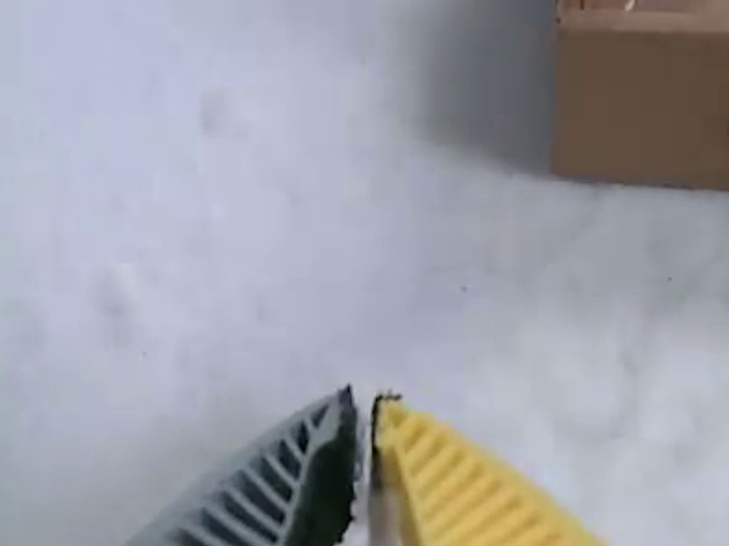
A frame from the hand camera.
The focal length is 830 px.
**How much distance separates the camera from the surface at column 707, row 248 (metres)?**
0.174 m

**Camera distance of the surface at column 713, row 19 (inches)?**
5.4 in

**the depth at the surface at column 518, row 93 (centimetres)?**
20.1 cm

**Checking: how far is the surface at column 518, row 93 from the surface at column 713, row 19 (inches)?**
2.7 in

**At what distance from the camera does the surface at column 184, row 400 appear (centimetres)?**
18.7 cm

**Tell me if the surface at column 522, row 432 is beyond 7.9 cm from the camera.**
Yep

